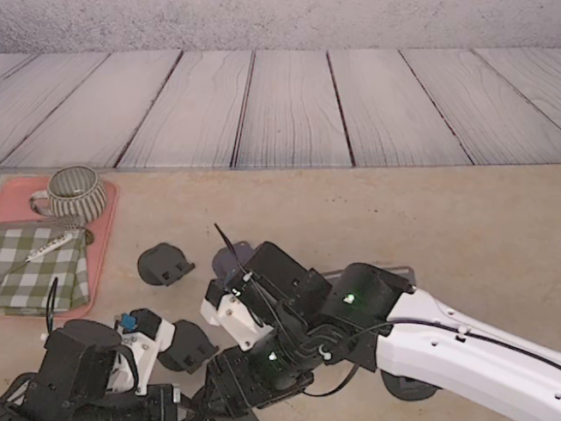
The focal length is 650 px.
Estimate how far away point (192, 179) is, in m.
1.228
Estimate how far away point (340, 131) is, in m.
1.206
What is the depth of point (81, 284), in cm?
106.0
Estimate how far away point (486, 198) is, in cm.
119.6
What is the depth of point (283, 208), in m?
1.186
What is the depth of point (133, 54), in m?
1.087
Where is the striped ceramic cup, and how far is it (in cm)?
(69, 196), 109.3 cm
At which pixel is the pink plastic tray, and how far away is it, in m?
(11, 202), 1.204 m
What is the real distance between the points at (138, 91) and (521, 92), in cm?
67.4
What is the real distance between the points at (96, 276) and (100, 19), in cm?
41.5
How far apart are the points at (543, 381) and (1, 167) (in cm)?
108.2
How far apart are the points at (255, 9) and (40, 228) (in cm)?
51.7
